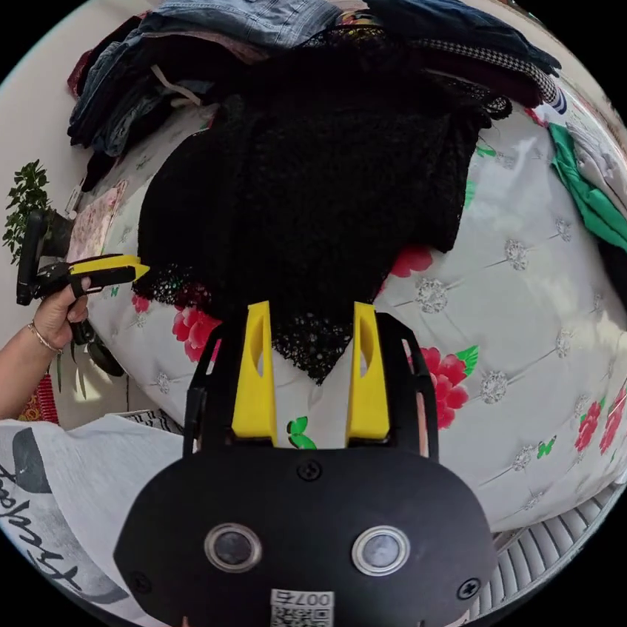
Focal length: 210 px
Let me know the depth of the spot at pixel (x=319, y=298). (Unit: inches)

7.4

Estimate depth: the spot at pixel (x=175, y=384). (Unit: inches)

9.2

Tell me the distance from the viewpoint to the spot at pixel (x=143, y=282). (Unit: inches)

10.1

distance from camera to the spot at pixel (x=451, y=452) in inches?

5.9

